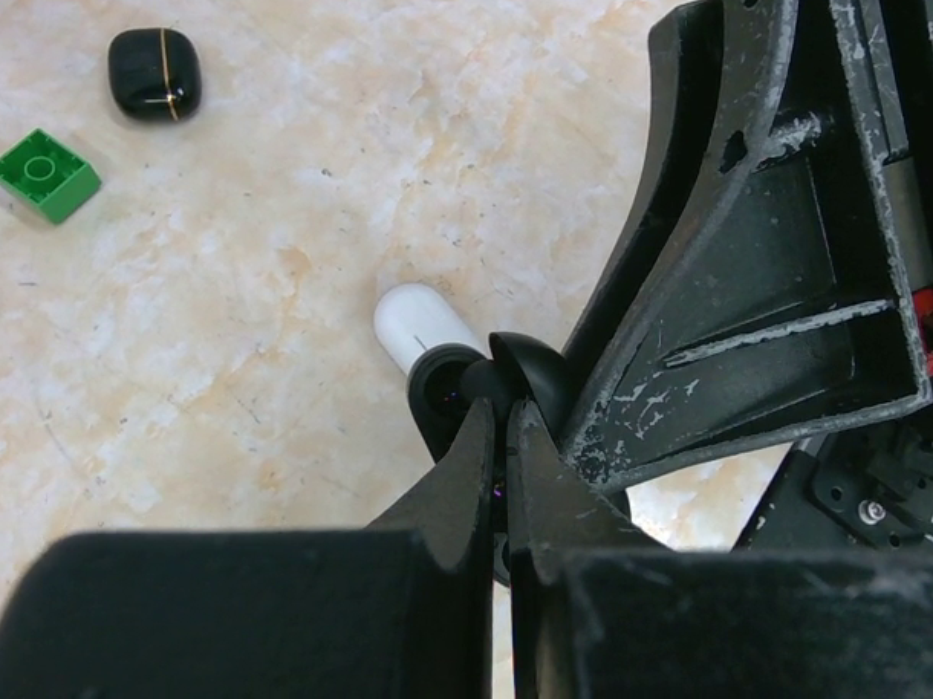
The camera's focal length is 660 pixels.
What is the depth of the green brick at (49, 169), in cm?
32.5
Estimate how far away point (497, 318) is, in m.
0.366
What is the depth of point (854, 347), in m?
0.147
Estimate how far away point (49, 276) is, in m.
0.323
